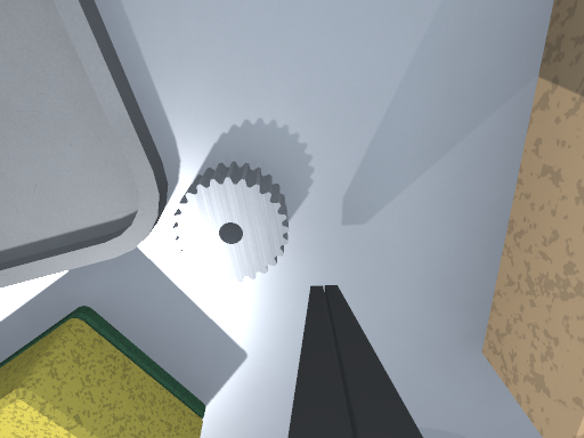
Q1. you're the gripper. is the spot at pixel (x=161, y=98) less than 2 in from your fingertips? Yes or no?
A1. No

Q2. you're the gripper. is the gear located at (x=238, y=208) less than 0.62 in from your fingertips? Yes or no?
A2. No

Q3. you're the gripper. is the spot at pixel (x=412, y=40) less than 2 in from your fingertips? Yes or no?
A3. No

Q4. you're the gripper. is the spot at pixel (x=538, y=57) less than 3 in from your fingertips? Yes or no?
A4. No

